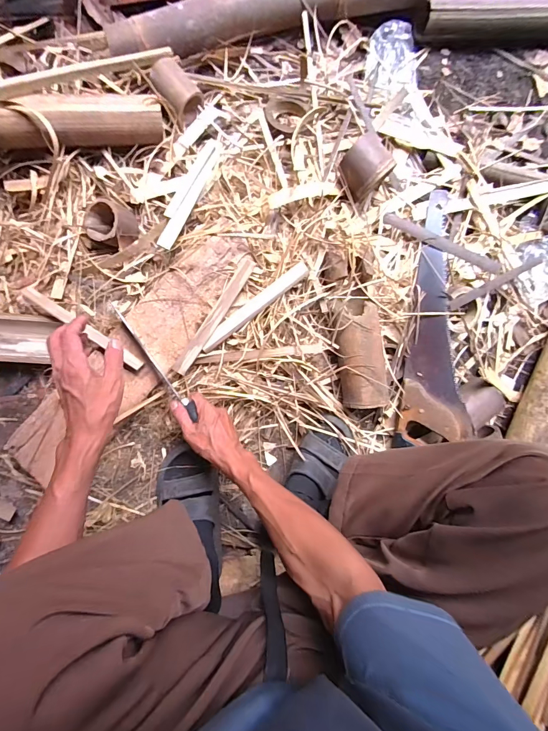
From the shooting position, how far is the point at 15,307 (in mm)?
636

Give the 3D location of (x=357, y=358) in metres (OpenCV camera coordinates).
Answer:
(0.152, -0.013, 0.631)

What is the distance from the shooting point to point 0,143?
579 mm

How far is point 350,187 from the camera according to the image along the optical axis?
63.7 centimetres

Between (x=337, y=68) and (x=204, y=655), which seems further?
(x=337, y=68)

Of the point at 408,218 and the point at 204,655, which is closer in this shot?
the point at 204,655

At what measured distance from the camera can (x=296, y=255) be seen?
62.9 cm

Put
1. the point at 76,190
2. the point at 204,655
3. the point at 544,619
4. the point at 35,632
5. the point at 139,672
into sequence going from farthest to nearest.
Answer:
the point at 76,190
the point at 544,619
the point at 204,655
the point at 139,672
the point at 35,632

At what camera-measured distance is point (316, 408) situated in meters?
0.668

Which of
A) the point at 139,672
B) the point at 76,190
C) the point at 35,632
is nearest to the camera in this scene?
the point at 35,632

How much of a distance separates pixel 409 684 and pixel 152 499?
20.06 inches

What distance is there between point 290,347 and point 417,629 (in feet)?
1.394

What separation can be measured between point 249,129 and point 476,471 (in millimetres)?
689

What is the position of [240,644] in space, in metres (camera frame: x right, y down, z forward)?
(-0.036, 0.296, 0.370)

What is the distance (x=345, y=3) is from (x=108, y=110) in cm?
48.9

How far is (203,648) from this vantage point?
1.129ft

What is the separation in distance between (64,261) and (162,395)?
0.988 ft

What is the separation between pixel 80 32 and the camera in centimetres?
66.0

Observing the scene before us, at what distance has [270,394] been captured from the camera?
637 mm

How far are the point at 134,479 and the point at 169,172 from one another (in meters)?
0.576

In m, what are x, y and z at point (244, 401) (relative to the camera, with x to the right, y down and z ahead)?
(-0.055, 0.068, 0.647)

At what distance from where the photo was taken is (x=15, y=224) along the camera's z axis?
64.1cm
